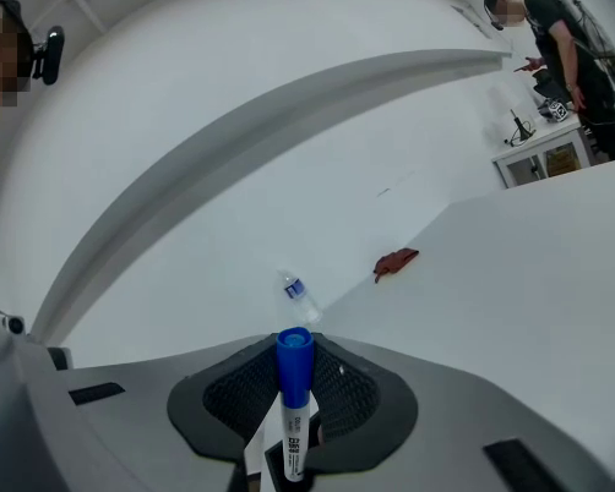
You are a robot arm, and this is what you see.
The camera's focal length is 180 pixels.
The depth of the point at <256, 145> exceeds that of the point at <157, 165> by 175 millimetres.
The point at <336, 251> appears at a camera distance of 643 millimetres.
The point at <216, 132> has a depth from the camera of 482 millimetres.
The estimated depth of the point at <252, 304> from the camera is 609 millimetres.
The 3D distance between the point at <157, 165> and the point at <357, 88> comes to 823 millimetres.
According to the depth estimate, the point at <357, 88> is 642 millimetres from the camera.
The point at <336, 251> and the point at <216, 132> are 559 millimetres apart.
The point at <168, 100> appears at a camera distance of 408 millimetres.
